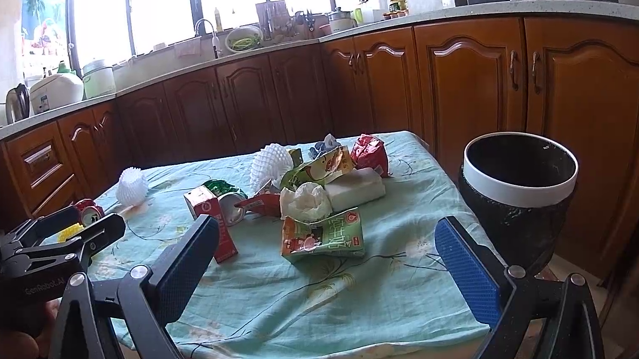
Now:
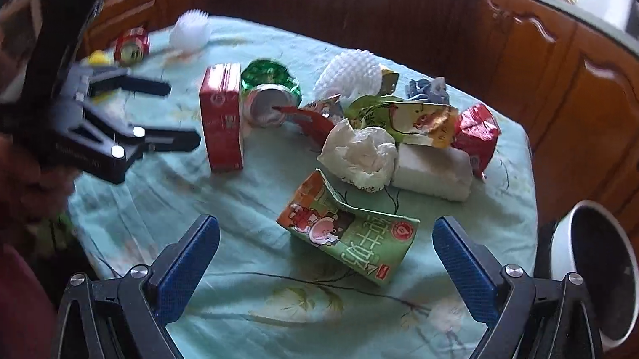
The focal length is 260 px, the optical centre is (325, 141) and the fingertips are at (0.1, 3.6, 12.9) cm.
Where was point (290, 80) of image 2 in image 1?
[232, 187]
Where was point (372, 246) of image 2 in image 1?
[341, 233]
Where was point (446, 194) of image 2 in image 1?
[371, 196]
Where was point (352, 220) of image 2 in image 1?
[322, 230]
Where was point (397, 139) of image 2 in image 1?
[320, 183]
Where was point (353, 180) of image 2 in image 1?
[310, 217]
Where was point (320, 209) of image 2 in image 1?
[301, 235]
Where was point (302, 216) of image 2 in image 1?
[294, 244]
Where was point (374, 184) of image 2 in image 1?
[323, 213]
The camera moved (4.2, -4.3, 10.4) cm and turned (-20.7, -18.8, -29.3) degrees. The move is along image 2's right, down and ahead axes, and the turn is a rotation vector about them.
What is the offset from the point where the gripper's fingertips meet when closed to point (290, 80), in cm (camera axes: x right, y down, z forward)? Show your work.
Same point in image 1: (232, 187)
Lens distortion: too large to triangulate
Depth ≈ 30.4 cm
Right of the camera ≈ -4.1 cm
Down from the camera ≈ -7.4 cm
From the fingertips = (right, down, depth) - fingertips = (-4.1, -7.4, 30.4) - (0.1, 3.6, 12.9) = (-4.2, -11.0, 17.5) cm
Would the fingertips close on that exact spot? no
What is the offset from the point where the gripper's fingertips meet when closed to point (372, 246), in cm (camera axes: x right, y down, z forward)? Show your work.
Same point in image 1: (341, 233)
Lens distortion: small
Without the rotation = (341, 233) rotated by (20.7, 18.8, 29.3) degrees = (400, 158)
Parallax in y = 158 - 246 = -88 px
Pixels from centre = 158 - 141 = 17 px
Depth = (focal length × move down - pixels from centre × move ahead) / parallax = (260 × (-4.3) - 17 × 10.4) / (-88) = (-1118 - 176.8) / (-88) = -1294.8 / (-88) = 14.7 cm
Right of the camera ≈ 2.9 cm
Down from the camera ≈ 6.4 cm
From the fingertips = (right, down, depth) - fingertips = (2.9, 6.4, 14.7) - (0.1, 3.6, 12.9) = (2.8, 2.8, 1.8) cm
Would the fingertips close on that exact spot? no
